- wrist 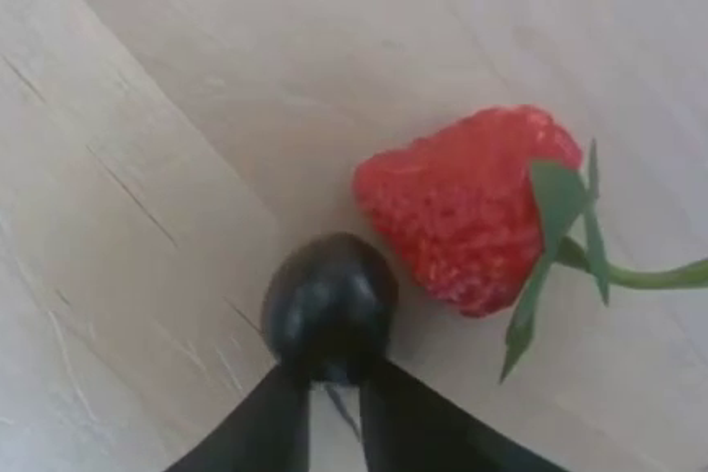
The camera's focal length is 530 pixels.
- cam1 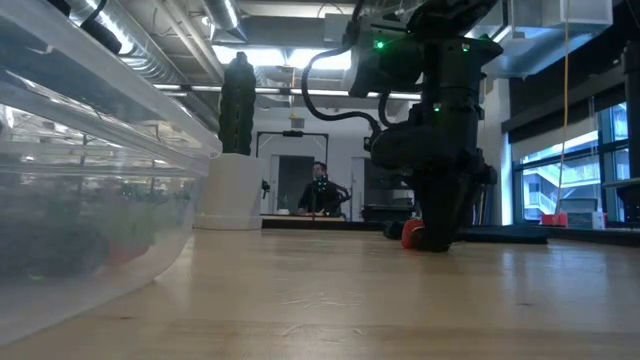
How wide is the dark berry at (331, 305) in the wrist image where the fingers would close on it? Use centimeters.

2.2

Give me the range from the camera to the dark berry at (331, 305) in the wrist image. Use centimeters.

8.7

